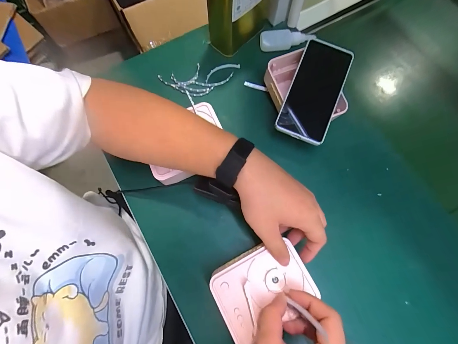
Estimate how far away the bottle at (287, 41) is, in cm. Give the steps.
Opposite edges: (259, 42), (315, 37)
True size ≈ 11.1 cm
Size in pixels = √((315 - 259)² + (42 - 37)²) = 56 px
Focal length ≈ 220 px
Distance = focal length × true size / size in pixels = 220 × 11.1 / 56 = 43.6 cm
